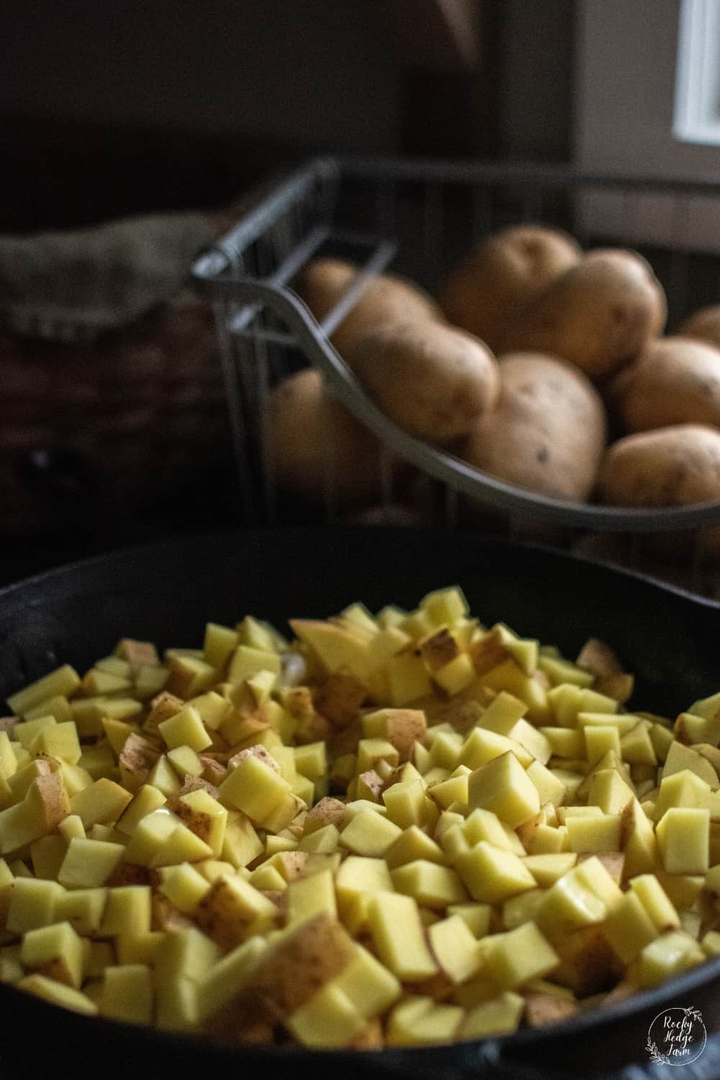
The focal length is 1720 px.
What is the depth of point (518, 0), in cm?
104.4
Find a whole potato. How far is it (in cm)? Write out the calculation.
Location: (594, 315)
Endpoints: (501, 349), (661, 286)
Apparent size = √((661 - 501)² + (349 - 286)²) = 172 px
True size ≈ 8.5 cm
Distance = focal length × true size / apparent size = 1720 × 8.5 / 172 = 85.0 cm
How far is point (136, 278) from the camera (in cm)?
85.0
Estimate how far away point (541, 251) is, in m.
0.92
